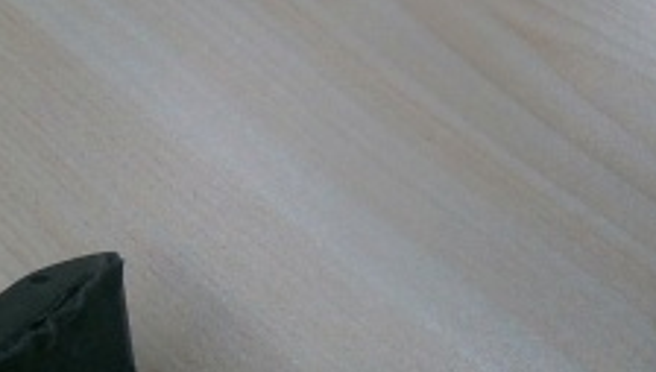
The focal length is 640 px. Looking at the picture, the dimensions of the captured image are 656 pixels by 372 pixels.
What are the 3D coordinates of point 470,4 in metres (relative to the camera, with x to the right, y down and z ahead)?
(0.031, -0.040, 0.140)

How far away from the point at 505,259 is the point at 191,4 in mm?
88

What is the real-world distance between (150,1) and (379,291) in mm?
85

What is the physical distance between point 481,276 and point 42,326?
7.0 centimetres

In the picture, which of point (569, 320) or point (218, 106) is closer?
point (569, 320)

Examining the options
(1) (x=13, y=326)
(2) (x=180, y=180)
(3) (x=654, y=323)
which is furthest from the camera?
(2) (x=180, y=180)

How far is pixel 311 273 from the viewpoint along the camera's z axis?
11.2cm

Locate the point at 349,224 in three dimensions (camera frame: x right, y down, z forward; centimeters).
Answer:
(0.4, 0.7, 11.6)

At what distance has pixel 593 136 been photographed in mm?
121

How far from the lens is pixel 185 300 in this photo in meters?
0.11

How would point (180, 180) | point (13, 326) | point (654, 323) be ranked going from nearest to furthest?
point (13, 326) → point (654, 323) → point (180, 180)

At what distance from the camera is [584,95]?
126mm

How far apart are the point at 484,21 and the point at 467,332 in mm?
69

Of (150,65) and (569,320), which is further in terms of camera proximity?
(150,65)

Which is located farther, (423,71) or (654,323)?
(423,71)

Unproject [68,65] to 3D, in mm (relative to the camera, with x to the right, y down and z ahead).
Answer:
(-54, -25, 140)

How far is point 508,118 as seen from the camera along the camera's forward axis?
0.408 ft

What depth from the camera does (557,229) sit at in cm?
11.2

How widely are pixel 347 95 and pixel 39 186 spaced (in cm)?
6.2

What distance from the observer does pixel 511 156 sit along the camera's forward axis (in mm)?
120

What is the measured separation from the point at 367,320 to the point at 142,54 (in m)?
0.08

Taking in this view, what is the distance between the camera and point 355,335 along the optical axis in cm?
10.6

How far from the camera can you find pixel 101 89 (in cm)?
13.6
